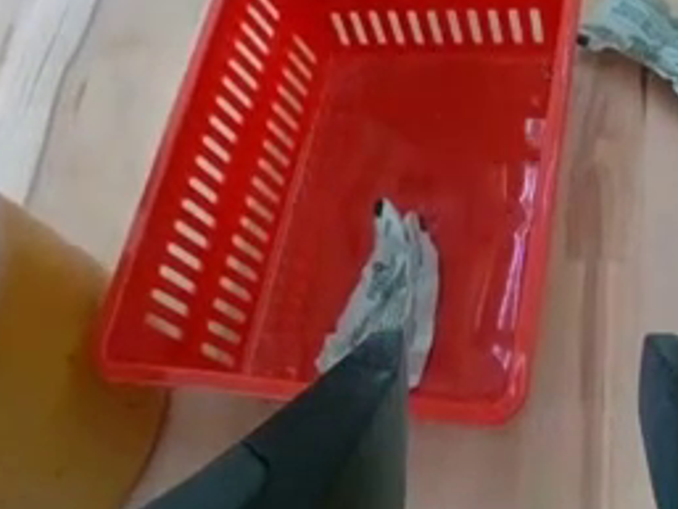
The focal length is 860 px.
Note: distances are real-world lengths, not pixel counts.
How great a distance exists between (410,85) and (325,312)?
0.085m

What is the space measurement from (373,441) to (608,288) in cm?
18.0

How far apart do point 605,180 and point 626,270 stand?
0.031 meters

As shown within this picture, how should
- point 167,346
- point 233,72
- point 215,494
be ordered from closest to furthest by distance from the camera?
point 215,494, point 167,346, point 233,72

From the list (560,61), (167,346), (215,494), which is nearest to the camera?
(215,494)

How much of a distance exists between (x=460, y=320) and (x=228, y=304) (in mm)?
71

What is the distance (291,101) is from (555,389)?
130 millimetres

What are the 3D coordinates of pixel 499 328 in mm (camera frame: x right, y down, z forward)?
(47, 21, 247)

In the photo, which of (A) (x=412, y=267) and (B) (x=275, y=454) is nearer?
(B) (x=275, y=454)

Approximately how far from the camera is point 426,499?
238 mm

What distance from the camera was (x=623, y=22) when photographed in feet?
0.874

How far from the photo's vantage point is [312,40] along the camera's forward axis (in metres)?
0.300

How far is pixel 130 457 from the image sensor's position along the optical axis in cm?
26.2

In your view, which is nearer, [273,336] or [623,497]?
[623,497]

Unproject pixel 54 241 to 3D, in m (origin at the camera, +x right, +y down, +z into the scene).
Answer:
(-0.077, -0.004, 0.247)

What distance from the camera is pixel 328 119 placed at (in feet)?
0.977

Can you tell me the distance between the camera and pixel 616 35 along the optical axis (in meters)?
0.266

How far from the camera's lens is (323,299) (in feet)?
0.888

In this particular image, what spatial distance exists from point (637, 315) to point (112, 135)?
207 millimetres

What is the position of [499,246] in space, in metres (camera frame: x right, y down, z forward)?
(0.049, -0.002, 0.257)

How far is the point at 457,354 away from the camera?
248mm

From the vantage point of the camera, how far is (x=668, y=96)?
10.24 inches

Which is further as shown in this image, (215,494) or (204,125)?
(204,125)
